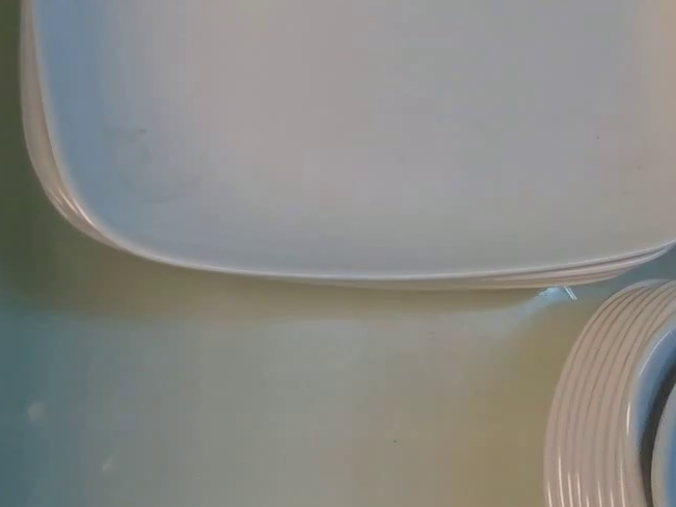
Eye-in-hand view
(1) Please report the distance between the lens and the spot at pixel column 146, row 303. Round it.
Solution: about 0.33 meters
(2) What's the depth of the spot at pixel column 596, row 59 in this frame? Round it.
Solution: about 0.35 meters
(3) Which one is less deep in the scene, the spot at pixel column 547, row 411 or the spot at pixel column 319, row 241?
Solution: the spot at pixel column 319, row 241
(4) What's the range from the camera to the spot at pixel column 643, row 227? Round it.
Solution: about 0.33 meters
